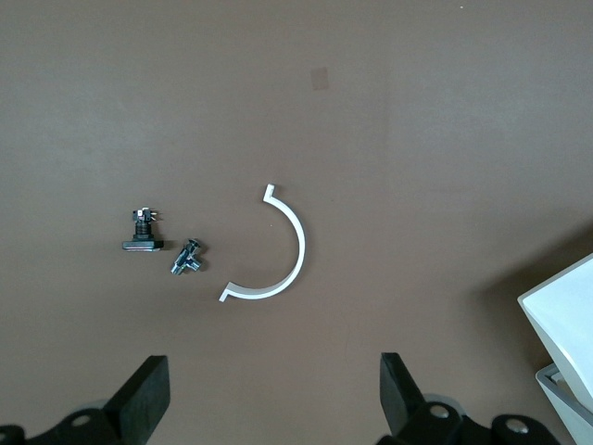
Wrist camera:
To be in line with the white curved clip at (x=233, y=289), the fingertips should slide 9.2 cm left.
Along where the gripper points, the separation between its tips and the white curved clip at (x=233, y=289) is 38.7 cm.
